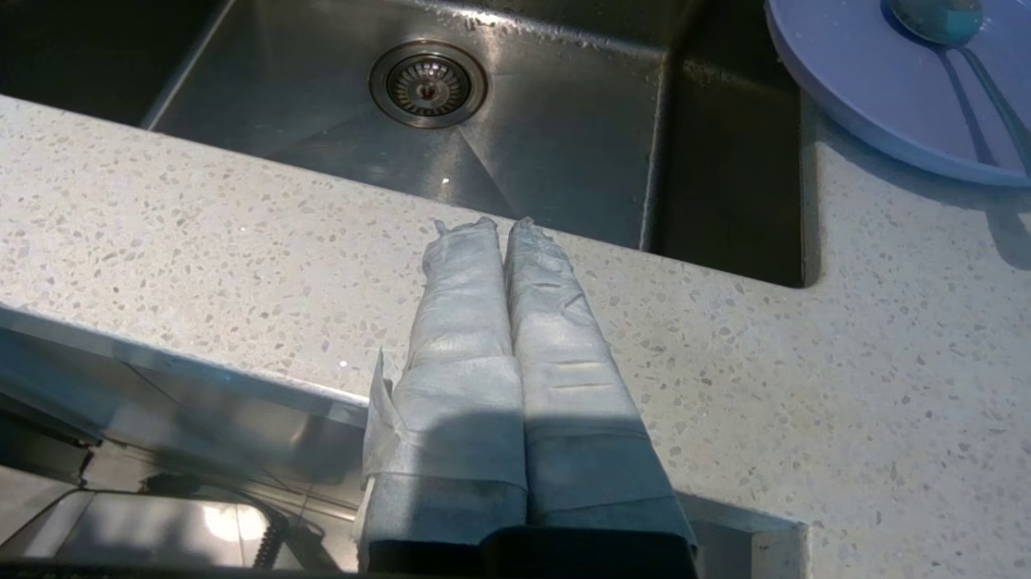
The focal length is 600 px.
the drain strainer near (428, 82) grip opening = 0.12 metres
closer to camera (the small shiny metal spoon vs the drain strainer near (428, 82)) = The small shiny metal spoon
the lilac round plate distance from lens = 0.32 metres
